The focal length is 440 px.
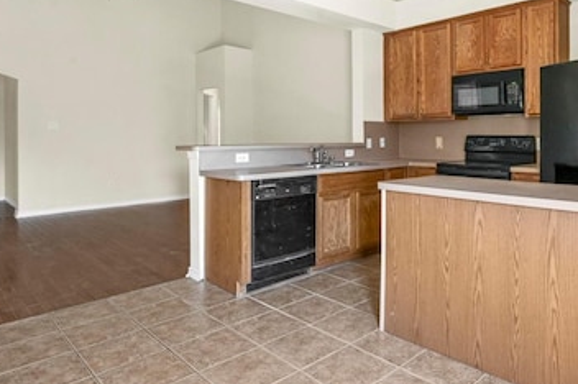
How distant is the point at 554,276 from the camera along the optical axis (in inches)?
71.6

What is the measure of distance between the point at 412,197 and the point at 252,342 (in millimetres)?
1276

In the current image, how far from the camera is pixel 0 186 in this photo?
30.2ft

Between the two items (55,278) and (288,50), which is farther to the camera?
(288,50)

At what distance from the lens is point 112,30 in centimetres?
781

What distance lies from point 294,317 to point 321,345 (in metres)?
0.47

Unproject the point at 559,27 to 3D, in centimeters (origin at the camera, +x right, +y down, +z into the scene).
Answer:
(237, -145, 342)

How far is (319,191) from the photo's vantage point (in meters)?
3.89

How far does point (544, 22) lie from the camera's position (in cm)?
347

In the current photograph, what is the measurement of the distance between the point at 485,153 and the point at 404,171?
0.88 metres

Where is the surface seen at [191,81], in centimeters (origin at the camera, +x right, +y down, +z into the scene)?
(-178, -216, 879)

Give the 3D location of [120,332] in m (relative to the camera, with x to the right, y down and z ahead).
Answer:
(-0.99, 0.84, 3.05)

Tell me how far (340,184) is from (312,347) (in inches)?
68.3

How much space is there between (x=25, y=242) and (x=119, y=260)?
63.6 inches

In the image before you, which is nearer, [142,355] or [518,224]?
[518,224]

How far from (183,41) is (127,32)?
39.4 inches

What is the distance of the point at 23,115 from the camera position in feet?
23.7

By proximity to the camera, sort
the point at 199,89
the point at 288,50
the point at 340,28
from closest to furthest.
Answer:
the point at 340,28
the point at 288,50
the point at 199,89

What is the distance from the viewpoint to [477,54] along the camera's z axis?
404 cm

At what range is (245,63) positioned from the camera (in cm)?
812

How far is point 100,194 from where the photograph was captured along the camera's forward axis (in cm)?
801

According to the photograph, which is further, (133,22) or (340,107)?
(133,22)

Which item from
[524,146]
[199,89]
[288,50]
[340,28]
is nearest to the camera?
[524,146]
